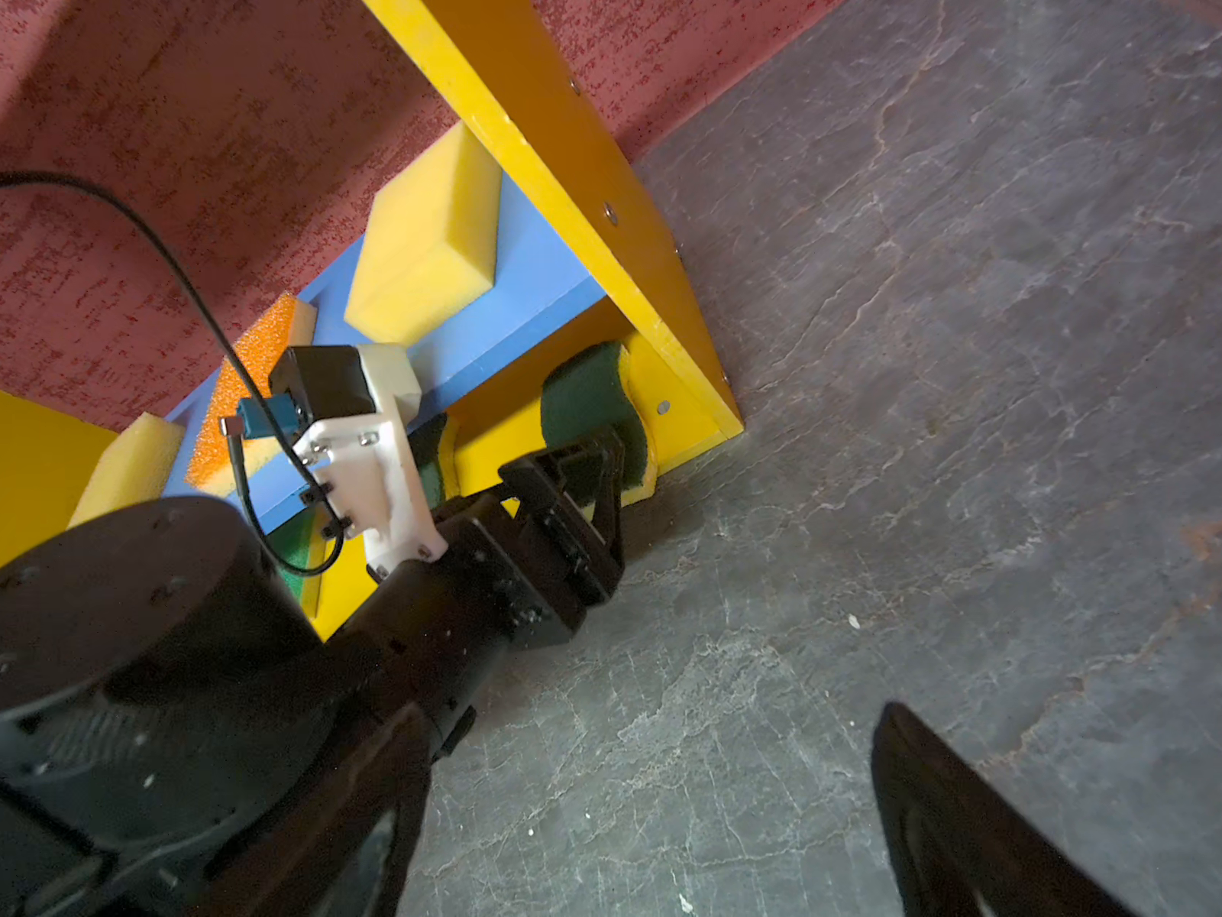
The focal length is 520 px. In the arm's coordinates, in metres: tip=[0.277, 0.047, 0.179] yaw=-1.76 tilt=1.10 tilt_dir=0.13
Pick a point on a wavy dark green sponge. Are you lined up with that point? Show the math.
Wavy dark green sponge: at (579, 396)
Going straight down, the gripper lands at: (855, 770)
Offset right in the picture ≈ -0.126 m
Offset up in the picture ≈ 0.202 m
Picture right, in the arm's axes = (cos(yaw), sin(yaw)) = (cos(-1.76), sin(-1.76)) = (-0.188, -0.982)
Picture up, in the arm's axes = (-sin(yaw), cos(yaw)) = (0.982, -0.188)
Move = offset right × picture right + offset up × picture up = -0.126 × (-0.188, -0.982) + 0.202 × (0.982, -0.188) = (0.222, 0.086) m
Target = tip + move = (0.277, 0.047) + (0.222, 0.086) = (0.499, 0.133) m
Distance to move = √(0.222² + 0.086²) = 0.238 m
Lined up (within 0.02 m)? 0.238 ≥ 0.02, so no
